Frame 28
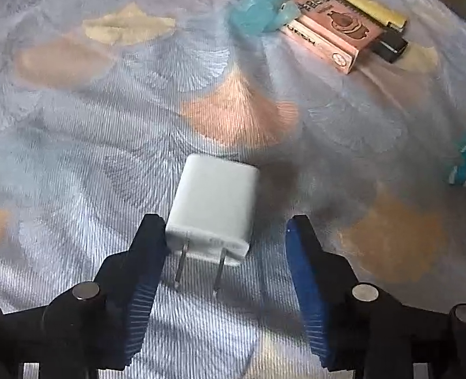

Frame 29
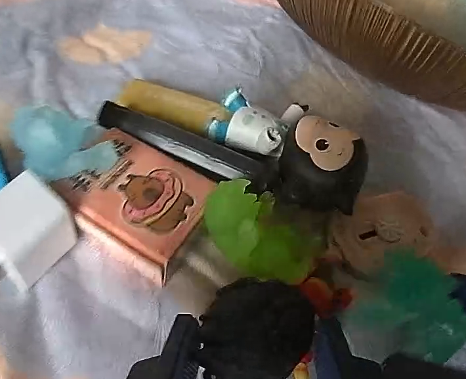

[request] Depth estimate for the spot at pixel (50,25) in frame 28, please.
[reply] 0.172 metres.
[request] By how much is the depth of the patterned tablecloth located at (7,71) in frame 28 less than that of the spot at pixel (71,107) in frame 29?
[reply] 0.035 metres.
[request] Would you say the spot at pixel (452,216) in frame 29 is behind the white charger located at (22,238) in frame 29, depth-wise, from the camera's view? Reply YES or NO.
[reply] YES.
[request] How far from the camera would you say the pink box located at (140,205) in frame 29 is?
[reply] 0.136 metres.
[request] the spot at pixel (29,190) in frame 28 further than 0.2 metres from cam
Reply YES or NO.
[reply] NO.
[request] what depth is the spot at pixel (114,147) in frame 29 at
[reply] 0.139 metres.
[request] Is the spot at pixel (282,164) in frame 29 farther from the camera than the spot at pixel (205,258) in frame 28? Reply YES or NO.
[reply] YES.
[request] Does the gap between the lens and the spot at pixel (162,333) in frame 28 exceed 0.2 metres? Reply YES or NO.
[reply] NO.
